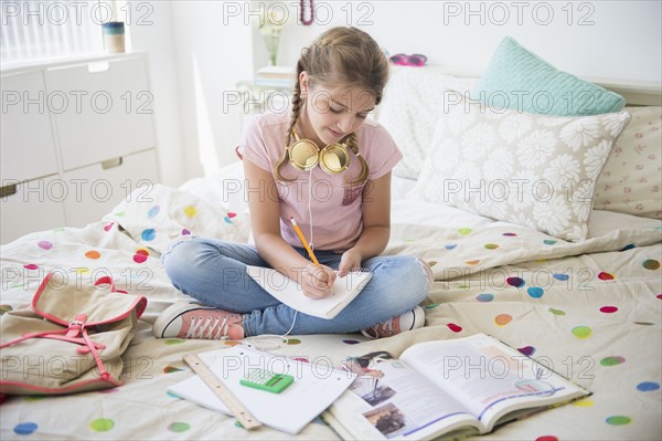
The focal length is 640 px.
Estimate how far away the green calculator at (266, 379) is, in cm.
108.9
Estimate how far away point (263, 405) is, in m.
1.078
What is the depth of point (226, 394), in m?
1.068
